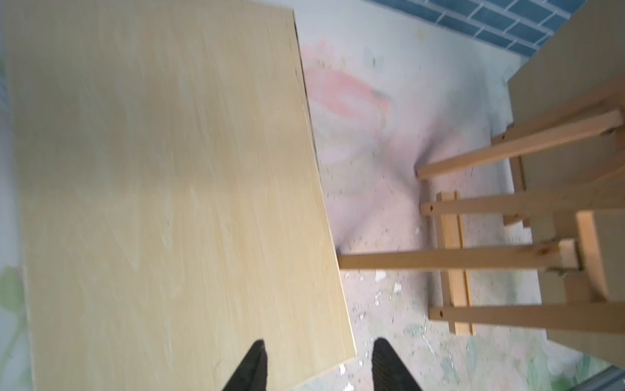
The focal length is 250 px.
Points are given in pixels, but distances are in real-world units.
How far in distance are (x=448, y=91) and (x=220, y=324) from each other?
1.813ft

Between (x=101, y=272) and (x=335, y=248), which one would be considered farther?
(x=335, y=248)

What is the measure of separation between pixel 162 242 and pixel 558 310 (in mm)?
366

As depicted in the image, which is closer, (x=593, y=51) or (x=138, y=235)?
(x=138, y=235)

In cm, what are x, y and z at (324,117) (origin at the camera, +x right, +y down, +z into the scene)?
(1.9, -11.0, 38.4)

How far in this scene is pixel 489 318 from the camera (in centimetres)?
26.6

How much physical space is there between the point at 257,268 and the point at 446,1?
60.6 centimetres

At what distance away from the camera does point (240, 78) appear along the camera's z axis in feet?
1.120

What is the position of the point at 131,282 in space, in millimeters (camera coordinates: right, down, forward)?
(-182, 82, 257)

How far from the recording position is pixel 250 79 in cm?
34.6

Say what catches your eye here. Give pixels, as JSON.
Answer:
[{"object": "easel", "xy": [513, 200]}]

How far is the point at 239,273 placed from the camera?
0.292m

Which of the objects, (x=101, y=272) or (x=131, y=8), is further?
(x=131, y=8)

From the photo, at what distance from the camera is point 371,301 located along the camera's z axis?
35.0 cm

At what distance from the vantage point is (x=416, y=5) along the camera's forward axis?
518 mm

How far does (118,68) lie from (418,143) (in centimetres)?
44.3

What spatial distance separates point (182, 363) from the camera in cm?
25.7

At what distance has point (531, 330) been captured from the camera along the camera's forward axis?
1.502 feet
